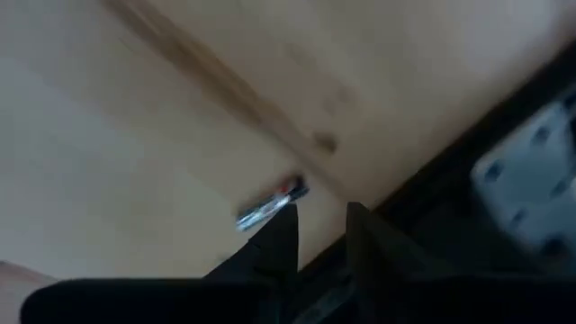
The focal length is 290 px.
<question>How far back from the lens is point (291,94)? In cm, please.</question>
<answer>13.3</answer>
<question>What's the distance from my viewpoint to point (99,73)? In cm, please.</question>
<answer>11.2</answer>
<question>What's the camera depth reading for point (135,207)? In cm, please.</question>
<answer>14.4</answer>
<question>Judging from the image, how far is point (224,213) from point (135,207)? In cm, please.</question>
<answer>4.4</answer>
